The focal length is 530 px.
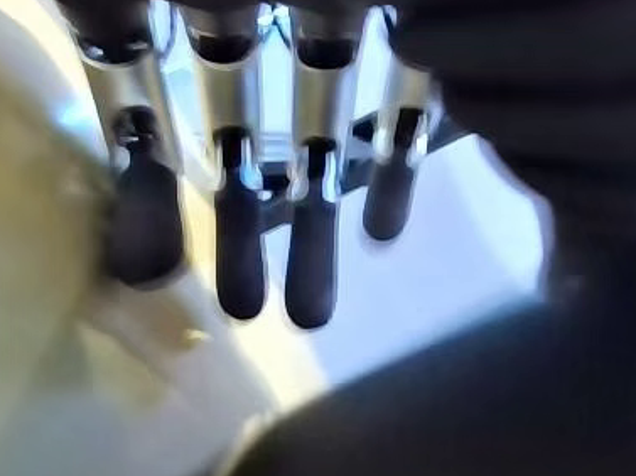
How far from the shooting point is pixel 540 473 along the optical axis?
9.2 centimetres

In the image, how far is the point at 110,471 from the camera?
100 mm

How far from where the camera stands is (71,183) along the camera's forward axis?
0.12 meters

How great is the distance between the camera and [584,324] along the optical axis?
0.381 feet

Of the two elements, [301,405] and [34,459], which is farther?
[301,405]

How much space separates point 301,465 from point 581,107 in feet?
0.28

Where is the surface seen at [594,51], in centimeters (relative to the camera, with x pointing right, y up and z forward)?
(3.1, 2.1, 6.5)

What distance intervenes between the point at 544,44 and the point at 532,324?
0.07 m

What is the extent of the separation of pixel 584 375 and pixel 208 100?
3.65 inches

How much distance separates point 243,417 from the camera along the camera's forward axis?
0.14m

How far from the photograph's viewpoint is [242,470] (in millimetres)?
115

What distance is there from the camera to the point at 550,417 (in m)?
0.10

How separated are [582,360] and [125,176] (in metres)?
0.10

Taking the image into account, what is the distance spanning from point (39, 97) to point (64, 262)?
3.9cm

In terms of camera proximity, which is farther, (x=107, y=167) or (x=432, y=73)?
(x=107, y=167)

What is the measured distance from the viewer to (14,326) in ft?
0.31

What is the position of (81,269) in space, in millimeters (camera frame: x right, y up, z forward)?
(-52, -7, 112)

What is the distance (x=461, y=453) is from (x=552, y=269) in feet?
0.17

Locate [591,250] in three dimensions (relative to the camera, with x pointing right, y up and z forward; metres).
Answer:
(0.057, -0.003, 0.117)

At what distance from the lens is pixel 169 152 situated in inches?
4.50

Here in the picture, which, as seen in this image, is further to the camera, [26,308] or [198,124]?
[198,124]
